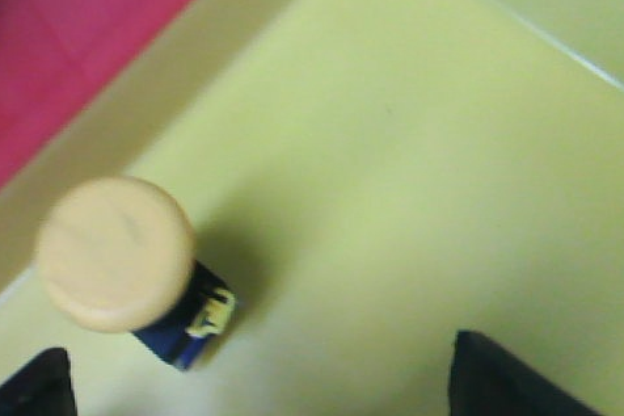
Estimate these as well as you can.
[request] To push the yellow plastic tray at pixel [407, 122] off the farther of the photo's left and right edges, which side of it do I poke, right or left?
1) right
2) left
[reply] 1
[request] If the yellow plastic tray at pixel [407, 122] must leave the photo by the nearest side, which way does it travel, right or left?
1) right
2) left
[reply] 1
